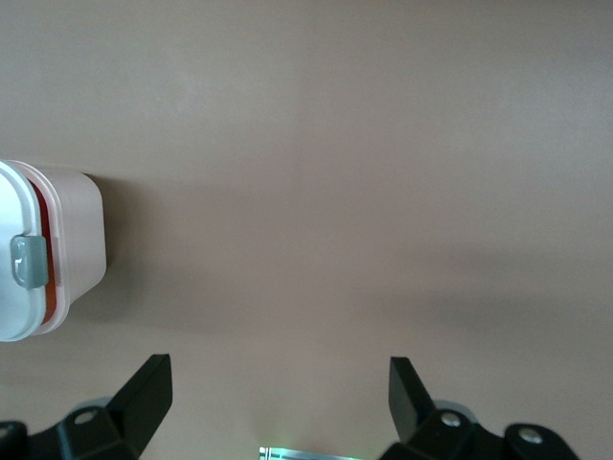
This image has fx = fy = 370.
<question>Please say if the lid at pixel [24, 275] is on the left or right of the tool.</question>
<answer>That's left.</answer>
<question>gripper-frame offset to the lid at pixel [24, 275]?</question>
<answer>Move the gripper 33.8 cm to the left, 2.8 cm down and 29.1 cm forward.</answer>
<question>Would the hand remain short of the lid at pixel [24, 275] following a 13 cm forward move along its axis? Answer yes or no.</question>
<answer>yes</answer>
